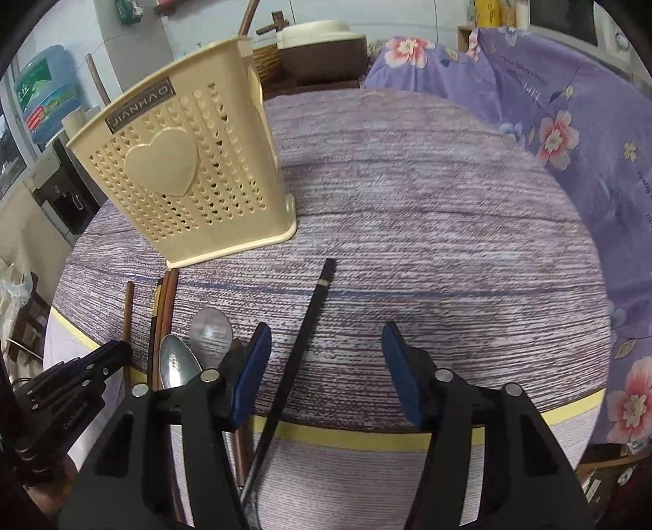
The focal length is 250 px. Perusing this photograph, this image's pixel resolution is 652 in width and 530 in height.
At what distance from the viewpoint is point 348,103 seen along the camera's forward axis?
1.240 feet

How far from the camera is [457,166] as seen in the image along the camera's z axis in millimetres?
225

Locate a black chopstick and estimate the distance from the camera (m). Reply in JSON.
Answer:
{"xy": [310, 322], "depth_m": 0.152}

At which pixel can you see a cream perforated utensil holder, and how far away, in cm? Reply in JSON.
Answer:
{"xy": [196, 179], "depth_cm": 14.2}

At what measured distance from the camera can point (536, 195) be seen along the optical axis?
185 millimetres

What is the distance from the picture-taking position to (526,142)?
45.0cm

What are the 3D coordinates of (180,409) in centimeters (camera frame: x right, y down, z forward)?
(-4.8, 4.9, 6.2)

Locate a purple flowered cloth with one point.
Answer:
[571, 122]

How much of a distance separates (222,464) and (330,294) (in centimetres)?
12.8

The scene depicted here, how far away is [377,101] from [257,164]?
0.339 metres

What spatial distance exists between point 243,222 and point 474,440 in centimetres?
21.0

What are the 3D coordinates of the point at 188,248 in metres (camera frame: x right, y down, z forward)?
(-0.118, -0.012, 0.192)

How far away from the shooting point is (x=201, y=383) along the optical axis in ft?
0.227

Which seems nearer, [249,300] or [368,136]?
[249,300]

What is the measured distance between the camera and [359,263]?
176mm

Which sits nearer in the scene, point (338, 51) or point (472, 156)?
point (472, 156)

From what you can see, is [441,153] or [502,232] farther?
[441,153]

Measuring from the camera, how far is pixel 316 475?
0.098 meters

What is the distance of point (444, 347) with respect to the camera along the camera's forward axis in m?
0.129

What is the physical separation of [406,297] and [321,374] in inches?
2.79
